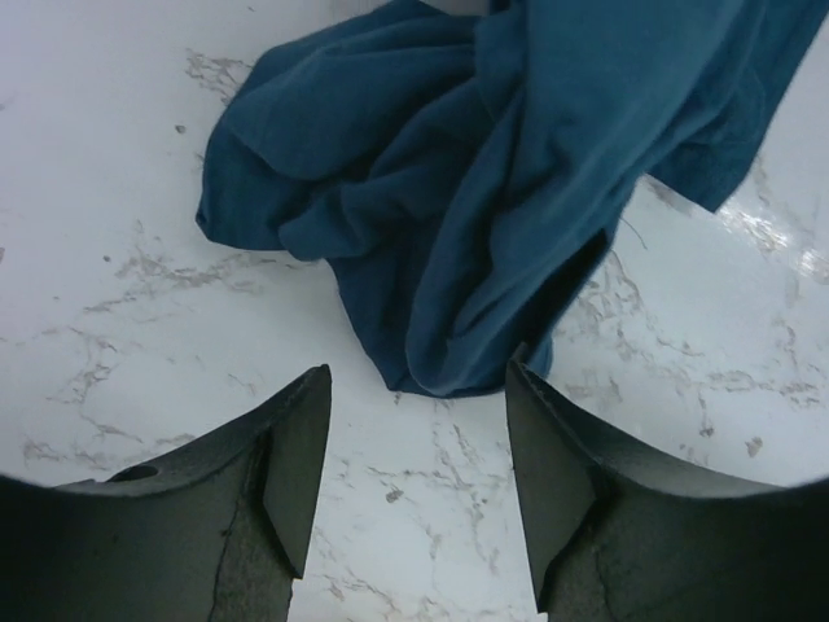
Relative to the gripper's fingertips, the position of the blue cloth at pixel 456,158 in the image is higher.
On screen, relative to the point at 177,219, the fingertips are lower.
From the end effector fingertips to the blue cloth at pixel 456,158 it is 8 cm.
